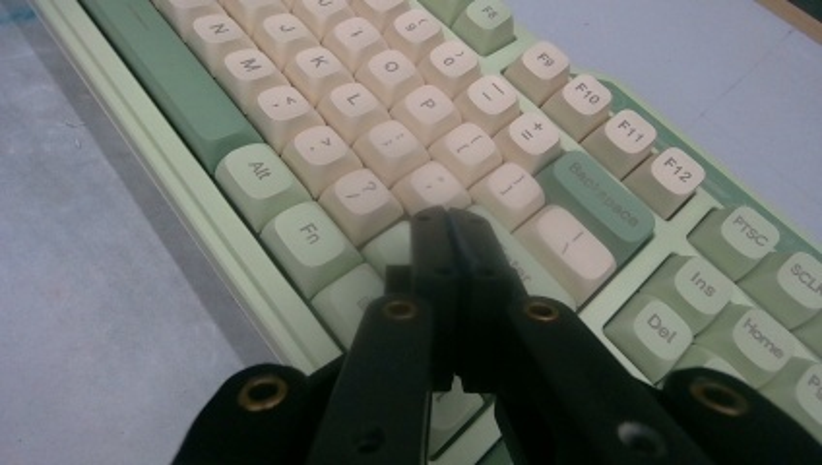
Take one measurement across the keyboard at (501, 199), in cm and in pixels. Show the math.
Real size ≈ 21.4 cm
Edges: (135, 149), (809, 241)
Apparent size = √((809 − 135)² + (241 − 149)²) = 680 px
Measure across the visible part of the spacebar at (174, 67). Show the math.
Real size ≈ 1.6 cm
Edges: (148, 88), (191, 55)
Apparent size = √((191 − 148)² + (88 − 55)²) = 54 px
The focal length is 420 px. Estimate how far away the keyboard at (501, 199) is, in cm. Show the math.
Depth = focal length × real size ÷ apparent size = 420 × 21.4 ÷ 680 = 13.2 cm
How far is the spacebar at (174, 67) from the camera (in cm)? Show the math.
Depth = focal length × real size ÷ apparent size = 420 × 1.6 ÷ 54 = 12.4 cm
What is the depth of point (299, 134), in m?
0.121
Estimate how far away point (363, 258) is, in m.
0.111
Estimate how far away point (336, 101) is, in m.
0.129
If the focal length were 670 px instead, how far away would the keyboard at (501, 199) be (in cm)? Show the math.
Depth = focal length × real size ÷ apparent size = 670 × 21.4 ÷ 680 = 21.1 cm
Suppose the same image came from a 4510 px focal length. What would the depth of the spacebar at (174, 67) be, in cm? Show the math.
Depth = focal length × real size ÷ apparent size = 4510 × 1.6 ÷ 54 = 133.6 cm
